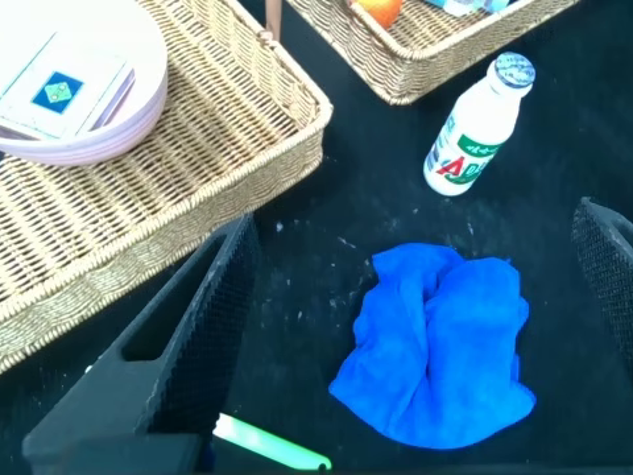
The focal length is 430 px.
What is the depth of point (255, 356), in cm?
32.1
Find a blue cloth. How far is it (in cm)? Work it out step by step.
Location: (425, 381)
Edges: (415, 445), (477, 260)
Size in the image = sqrt((477 - 415)**2 + (445 - 260)**2) = 195 px
True size ~ 14.5 cm
Distance = focal length * true size / size in the image = 430 * 14.5 / 195 = 32.0 cm
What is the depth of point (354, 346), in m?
0.339
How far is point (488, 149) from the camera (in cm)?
35.0
